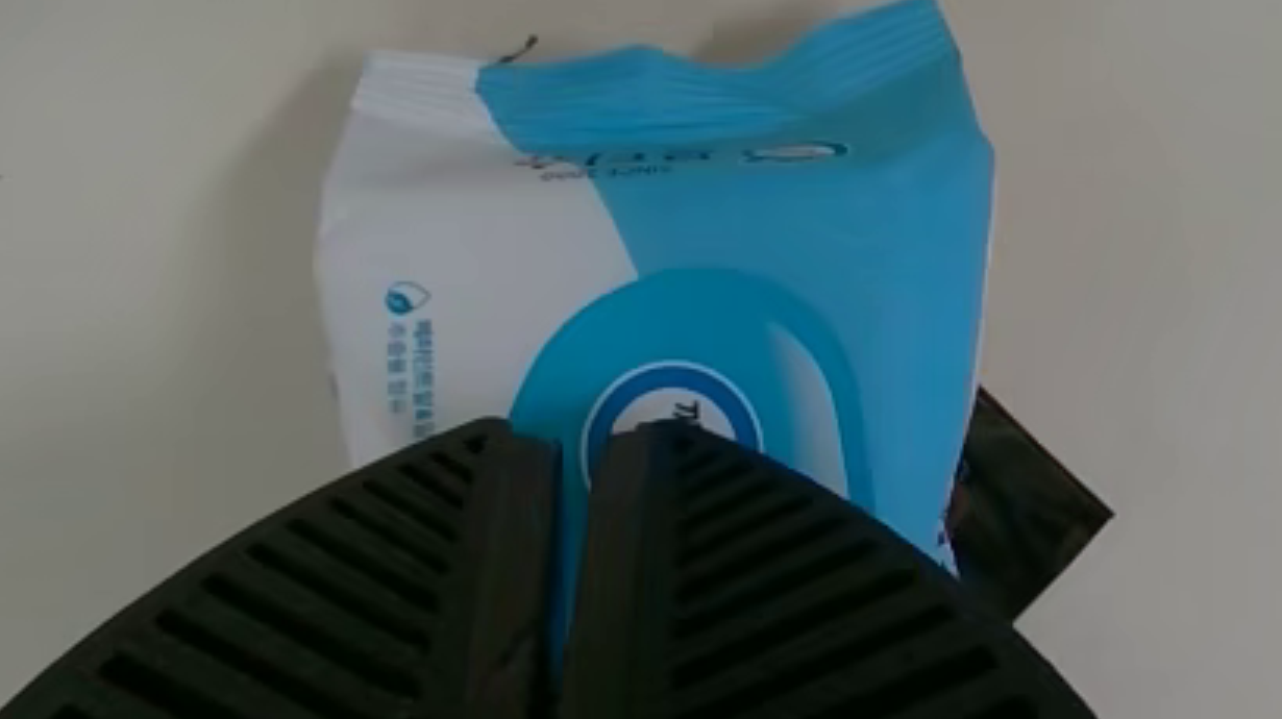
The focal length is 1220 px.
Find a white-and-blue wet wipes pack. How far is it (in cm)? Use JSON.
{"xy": [595, 245], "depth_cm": 13.5}
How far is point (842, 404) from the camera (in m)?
0.134
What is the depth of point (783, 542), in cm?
10.6
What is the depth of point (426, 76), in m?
0.155
